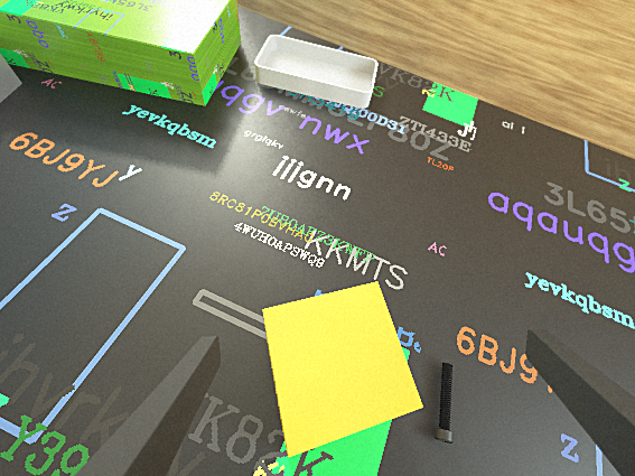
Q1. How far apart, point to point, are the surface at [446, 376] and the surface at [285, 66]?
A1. 28.0 cm

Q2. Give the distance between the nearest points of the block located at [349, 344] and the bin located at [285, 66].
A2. 18.2 cm

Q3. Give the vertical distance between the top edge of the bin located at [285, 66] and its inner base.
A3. 1.5 cm

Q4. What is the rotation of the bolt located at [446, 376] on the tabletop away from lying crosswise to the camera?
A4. 75 deg

